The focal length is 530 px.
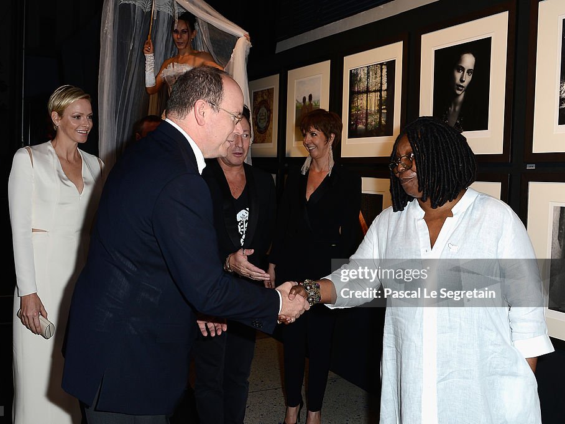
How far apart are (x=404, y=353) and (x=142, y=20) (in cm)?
343

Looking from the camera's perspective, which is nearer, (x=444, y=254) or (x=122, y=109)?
(x=444, y=254)

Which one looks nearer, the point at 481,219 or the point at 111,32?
the point at 481,219

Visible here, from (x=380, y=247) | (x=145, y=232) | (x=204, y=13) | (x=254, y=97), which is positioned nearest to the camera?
(x=145, y=232)

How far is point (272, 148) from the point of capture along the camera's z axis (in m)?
5.17

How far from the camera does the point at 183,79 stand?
1830 millimetres

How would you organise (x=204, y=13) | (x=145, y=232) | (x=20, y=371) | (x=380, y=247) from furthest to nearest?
(x=204, y=13)
(x=20, y=371)
(x=380, y=247)
(x=145, y=232)

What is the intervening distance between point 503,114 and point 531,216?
556 millimetres

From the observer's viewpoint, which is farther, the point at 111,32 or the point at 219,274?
the point at 111,32

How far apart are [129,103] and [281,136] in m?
1.48

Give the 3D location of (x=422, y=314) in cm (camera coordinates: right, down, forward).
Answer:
(48, 35, 184)

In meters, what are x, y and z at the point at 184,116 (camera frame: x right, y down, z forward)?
(-0.33, -0.32, 1.78)

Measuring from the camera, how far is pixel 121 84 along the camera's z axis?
4126 millimetres

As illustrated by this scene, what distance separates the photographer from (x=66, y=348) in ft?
5.83

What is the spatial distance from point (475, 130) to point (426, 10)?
92 cm

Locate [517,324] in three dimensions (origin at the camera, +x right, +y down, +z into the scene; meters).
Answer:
(0.78, 0.37, 1.78)

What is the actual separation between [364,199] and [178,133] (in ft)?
8.24

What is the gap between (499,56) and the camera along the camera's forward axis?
2876 millimetres

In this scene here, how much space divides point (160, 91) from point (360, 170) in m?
1.63

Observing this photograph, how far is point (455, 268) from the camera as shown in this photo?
1.83 meters

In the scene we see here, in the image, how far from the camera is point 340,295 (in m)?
2.24

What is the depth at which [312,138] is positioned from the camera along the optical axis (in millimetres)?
3563

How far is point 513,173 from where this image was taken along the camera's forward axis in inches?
113
